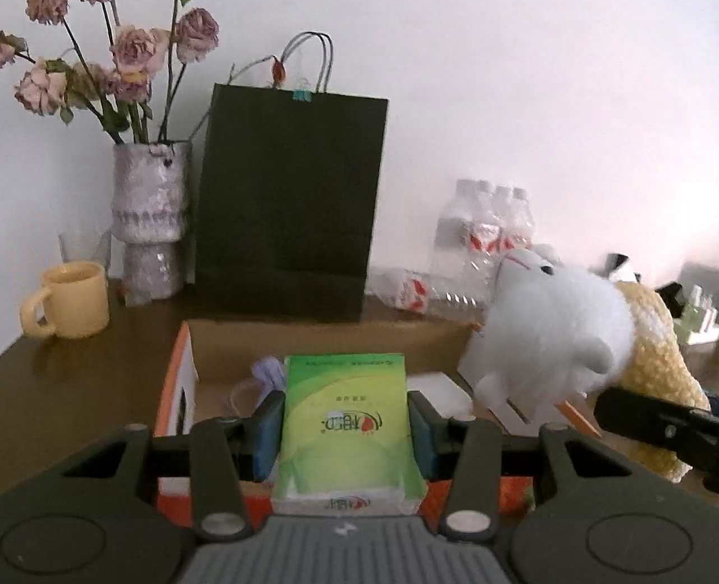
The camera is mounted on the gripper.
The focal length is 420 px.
[request] Give me the range from the camera to point column 155, row 354.
[reply] ~0.461 m
[request] Give me the range from the camera to point column 224, row 346.
[reply] ~0.417 m
[request] Give me the range from the camera to point column 100, row 174.
[reply] ~0.624 m
[request] Give me the range from the camera to point column 259, row 127.
[reply] ~0.544 m
[request] Give me the range from the camera to point column 626, row 250.
[reply] ~0.807 m
[request] Give me the range from the camera to point column 204, row 70.
[reply] ~0.588 m
